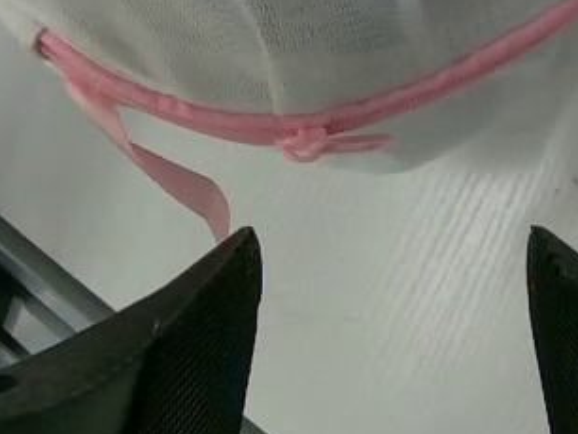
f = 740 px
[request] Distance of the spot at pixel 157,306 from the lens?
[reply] 11.1 cm
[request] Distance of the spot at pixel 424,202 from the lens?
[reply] 29.8 cm
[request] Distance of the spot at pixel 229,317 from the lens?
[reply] 12.5 cm
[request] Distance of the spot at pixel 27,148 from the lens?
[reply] 43.8 cm
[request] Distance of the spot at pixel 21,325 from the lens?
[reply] 44.3 cm
